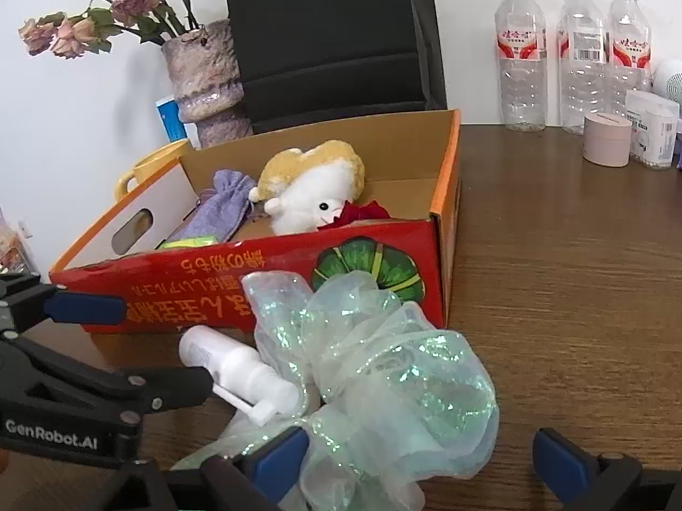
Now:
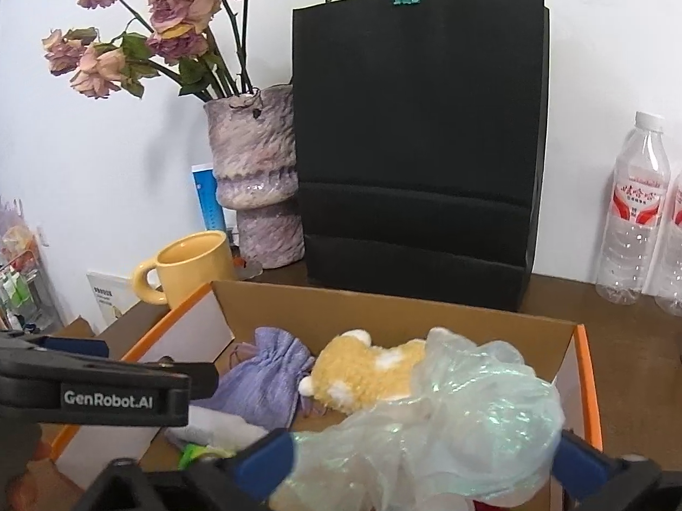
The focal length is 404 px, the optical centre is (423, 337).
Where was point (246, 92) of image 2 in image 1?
[193, 28]
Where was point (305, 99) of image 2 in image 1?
[241, 20]
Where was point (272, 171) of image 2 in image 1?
[221, 83]
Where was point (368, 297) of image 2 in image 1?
[294, 128]
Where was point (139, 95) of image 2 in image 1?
[108, 50]
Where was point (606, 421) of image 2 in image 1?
[503, 186]
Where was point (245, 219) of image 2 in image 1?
[204, 128]
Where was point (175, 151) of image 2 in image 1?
[141, 100]
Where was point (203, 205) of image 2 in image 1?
[169, 131]
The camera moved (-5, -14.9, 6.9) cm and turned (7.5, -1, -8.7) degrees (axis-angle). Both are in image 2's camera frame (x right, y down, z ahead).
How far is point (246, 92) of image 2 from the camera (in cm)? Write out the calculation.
Same point in image 1: (193, 28)
Lens distortion: too large to triangulate
Estimated depth: about 36.7 cm
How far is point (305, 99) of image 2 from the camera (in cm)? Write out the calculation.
Same point in image 1: (241, 20)
Lens distortion: too large to triangulate
Estimated depth: about 34.5 cm
